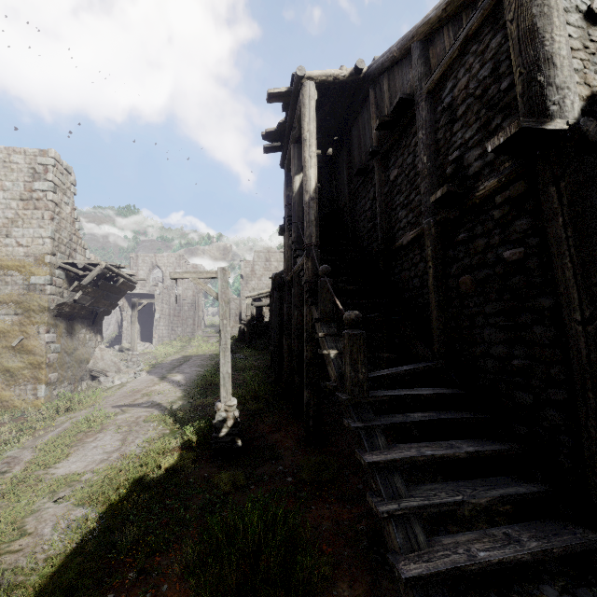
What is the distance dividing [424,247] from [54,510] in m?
8.54

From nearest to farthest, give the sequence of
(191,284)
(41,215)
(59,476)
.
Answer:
(59,476) < (41,215) < (191,284)

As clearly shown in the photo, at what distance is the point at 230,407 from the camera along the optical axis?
25.2ft

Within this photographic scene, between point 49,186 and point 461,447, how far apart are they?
691 inches

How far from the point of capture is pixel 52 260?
13.2 meters

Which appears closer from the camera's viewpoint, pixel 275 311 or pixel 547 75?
pixel 547 75

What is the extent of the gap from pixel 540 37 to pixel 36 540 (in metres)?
9.66

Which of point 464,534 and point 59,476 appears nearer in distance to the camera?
point 464,534

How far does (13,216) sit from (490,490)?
18.2m

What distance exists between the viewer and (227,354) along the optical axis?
311 inches

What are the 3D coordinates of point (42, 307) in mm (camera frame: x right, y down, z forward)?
(-10877, 376, 12680)

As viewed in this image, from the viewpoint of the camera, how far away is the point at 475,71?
16.3ft

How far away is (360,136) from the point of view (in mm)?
10250

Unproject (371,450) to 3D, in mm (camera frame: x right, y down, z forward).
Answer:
(982, 2033, 4004)

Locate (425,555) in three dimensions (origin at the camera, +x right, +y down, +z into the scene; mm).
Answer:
(1282, 2588, 3006)

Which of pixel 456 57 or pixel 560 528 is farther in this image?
pixel 456 57

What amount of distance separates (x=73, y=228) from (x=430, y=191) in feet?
55.2

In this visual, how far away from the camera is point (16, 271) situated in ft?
41.4

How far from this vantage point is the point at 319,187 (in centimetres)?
1576

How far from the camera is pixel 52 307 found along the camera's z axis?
1269cm

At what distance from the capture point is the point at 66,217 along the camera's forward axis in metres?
14.5

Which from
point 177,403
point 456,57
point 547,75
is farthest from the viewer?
point 177,403

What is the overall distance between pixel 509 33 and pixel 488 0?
3.35 ft
